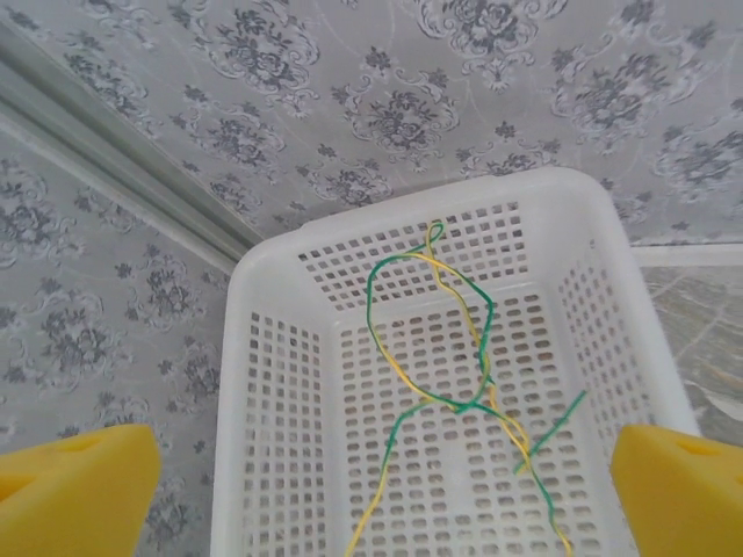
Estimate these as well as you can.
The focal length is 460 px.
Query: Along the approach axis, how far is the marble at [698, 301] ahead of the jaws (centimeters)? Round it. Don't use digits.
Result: twenty-two centimetres
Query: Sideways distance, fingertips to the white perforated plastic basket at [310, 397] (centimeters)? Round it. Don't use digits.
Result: six centimetres left
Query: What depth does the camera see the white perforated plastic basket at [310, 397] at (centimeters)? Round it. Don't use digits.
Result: thirty-seven centimetres
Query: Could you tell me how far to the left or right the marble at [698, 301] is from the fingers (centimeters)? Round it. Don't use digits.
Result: twenty-three centimetres right
